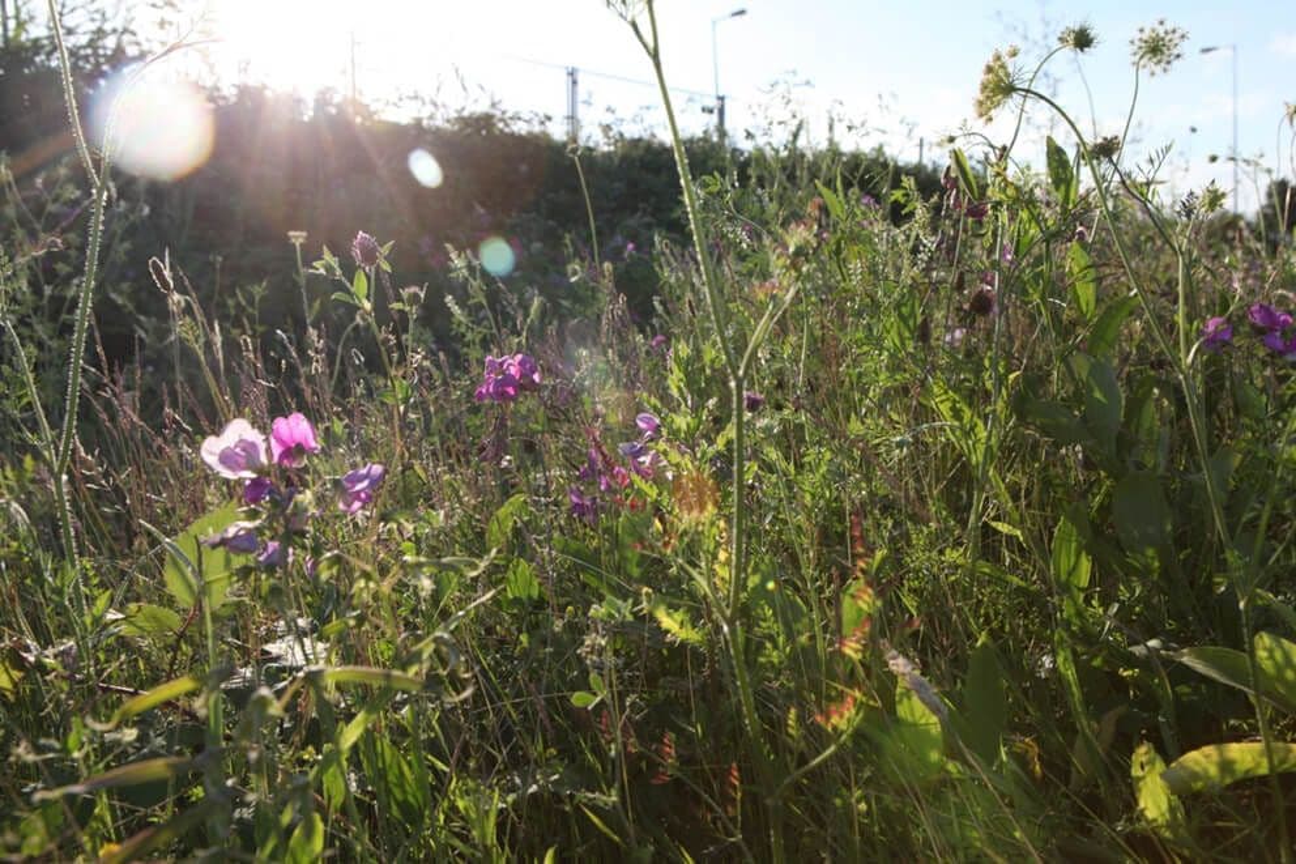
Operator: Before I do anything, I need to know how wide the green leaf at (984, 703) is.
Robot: Approx. 2.5 cm
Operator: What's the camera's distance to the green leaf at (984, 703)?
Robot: Approx. 92.8 cm
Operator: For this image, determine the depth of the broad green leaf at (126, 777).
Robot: Approx. 66.6 cm
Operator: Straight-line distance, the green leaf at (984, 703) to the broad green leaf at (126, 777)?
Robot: Approx. 48.1 cm
